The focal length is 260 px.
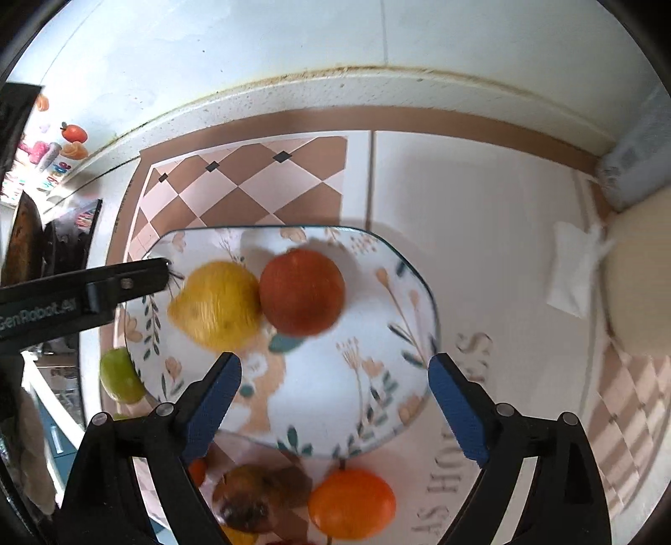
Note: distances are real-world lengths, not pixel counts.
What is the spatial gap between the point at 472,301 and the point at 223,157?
0.28 metres

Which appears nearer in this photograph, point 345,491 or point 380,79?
point 345,491

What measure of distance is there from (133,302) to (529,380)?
372mm

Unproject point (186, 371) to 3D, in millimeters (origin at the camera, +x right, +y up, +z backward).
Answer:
(-134, -79, -200)

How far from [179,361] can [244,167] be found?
0.650 feet

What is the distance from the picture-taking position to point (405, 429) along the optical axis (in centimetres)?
17.1

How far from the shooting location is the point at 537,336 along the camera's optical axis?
6.35 inches

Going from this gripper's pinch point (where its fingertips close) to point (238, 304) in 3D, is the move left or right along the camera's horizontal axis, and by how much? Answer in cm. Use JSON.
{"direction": "left", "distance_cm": 5.8}

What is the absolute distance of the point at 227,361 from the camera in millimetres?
98

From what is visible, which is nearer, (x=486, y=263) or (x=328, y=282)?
(x=328, y=282)

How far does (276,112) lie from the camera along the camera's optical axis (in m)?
0.23

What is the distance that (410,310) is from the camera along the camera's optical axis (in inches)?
6.48

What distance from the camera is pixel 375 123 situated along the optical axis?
0.698 feet

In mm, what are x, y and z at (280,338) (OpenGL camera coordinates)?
(-41, -40, -190)

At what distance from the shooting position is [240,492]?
13.3cm

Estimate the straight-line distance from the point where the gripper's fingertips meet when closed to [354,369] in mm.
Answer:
54

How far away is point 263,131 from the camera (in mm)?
234

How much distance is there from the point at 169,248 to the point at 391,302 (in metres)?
0.20

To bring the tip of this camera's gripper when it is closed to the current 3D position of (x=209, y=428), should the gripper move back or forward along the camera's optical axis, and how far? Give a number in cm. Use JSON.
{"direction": "back", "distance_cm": 5.5}

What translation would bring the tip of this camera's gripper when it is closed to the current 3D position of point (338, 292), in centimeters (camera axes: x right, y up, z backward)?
(0.1, 3.2, -1.9)

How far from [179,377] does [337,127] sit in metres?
0.28

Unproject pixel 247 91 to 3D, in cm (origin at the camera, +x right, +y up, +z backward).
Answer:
(-8.8, 19.7, -19.8)

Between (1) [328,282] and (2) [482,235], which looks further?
(2) [482,235]

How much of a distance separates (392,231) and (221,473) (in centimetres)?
27.8

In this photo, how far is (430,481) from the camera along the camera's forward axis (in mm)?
158
